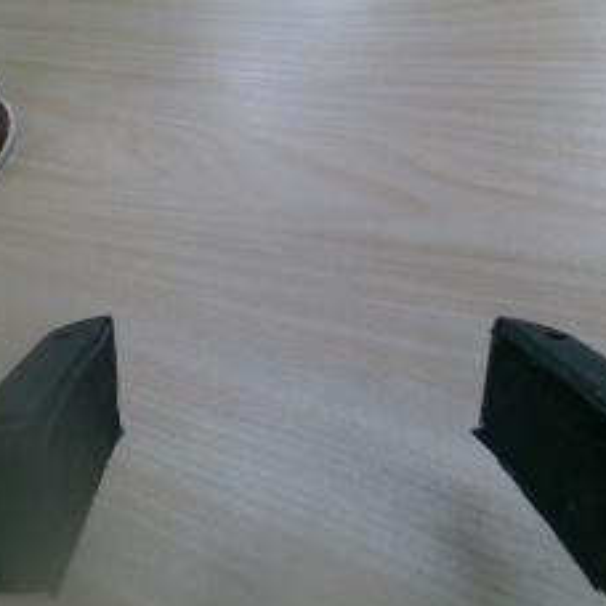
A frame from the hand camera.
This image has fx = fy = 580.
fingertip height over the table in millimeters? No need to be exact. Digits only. 39
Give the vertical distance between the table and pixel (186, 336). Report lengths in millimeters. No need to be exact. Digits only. 0
